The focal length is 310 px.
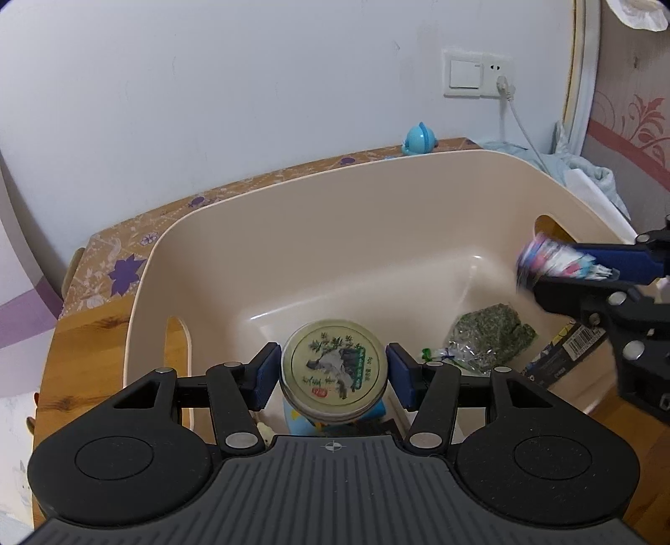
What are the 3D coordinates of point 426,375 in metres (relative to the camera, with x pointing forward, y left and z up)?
(0.103, -0.032, -0.035)

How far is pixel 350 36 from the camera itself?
0.366 m

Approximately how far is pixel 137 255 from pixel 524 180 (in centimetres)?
46.9

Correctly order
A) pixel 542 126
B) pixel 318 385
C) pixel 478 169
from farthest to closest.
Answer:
1. pixel 542 126
2. pixel 478 169
3. pixel 318 385

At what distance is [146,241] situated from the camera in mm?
396

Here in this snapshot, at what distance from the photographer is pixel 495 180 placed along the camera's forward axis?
242mm

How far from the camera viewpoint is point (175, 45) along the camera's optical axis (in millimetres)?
302

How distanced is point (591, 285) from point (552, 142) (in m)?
0.749

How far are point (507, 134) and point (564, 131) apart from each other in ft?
0.633

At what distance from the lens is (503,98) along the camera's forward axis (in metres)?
0.495

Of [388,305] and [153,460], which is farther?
[388,305]

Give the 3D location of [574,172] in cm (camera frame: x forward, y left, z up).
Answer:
(23.6, -24.5, 10.5)

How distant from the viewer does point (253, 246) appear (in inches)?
9.37

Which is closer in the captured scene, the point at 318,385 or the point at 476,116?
the point at 318,385

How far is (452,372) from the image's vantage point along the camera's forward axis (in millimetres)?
94

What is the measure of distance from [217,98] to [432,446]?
47.7 cm

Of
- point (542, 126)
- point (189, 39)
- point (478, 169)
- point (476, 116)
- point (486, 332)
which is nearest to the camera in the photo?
point (486, 332)

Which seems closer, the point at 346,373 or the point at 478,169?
the point at 346,373

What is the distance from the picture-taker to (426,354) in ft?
0.773

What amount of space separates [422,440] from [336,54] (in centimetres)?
48.8

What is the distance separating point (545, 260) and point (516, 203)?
0.480ft

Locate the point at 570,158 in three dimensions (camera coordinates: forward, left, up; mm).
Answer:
(498, -511, 253)

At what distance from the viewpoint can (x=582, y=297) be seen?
10.1cm
